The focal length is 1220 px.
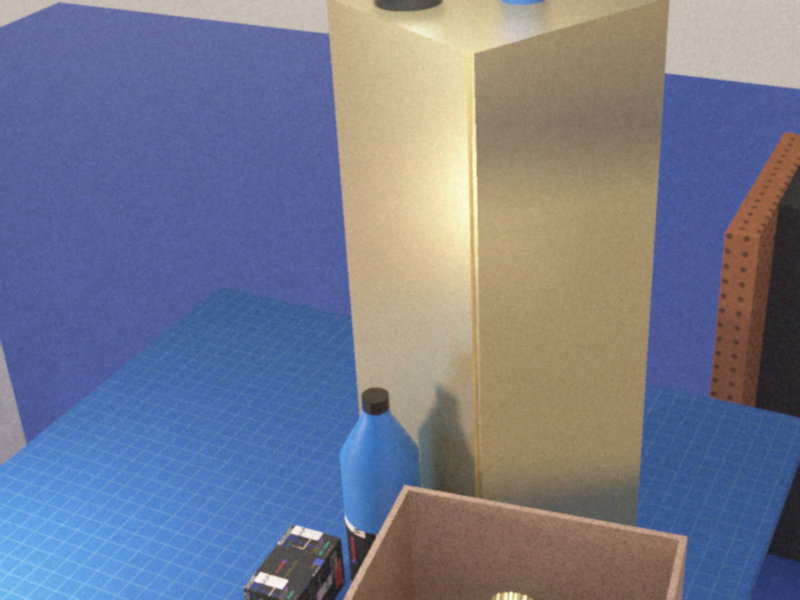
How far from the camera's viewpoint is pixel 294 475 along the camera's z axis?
5.561 feet

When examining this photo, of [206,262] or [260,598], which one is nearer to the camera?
[260,598]

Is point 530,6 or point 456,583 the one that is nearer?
point 530,6

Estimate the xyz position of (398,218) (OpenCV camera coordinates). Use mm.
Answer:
(-2, -85, 1269)

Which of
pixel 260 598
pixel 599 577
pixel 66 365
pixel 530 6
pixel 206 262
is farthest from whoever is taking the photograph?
pixel 206 262

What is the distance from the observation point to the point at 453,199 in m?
1.169

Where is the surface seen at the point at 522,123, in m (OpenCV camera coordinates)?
(0.114, -0.164, 1.138)

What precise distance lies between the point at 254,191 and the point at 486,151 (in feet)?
11.834

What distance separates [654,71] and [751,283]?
3.934 ft

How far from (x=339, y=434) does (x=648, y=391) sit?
0.467 metres

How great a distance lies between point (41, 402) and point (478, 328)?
100.36 inches

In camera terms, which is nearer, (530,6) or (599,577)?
(530,6)

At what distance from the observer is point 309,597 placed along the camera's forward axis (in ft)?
4.631

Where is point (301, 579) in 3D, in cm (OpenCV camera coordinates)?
(-11.4, 32.2, 140.9)

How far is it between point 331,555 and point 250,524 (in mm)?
198

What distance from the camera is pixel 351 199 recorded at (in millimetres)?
1342

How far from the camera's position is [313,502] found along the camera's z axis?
1.643 meters

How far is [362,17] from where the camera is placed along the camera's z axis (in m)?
1.199

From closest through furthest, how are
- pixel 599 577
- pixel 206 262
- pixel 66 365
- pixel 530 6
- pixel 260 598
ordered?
1. pixel 530 6
2. pixel 599 577
3. pixel 260 598
4. pixel 66 365
5. pixel 206 262

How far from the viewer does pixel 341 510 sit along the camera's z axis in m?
1.626

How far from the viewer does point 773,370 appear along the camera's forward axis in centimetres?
257.8

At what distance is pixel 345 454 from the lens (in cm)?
133.2

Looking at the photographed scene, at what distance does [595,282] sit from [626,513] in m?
0.355
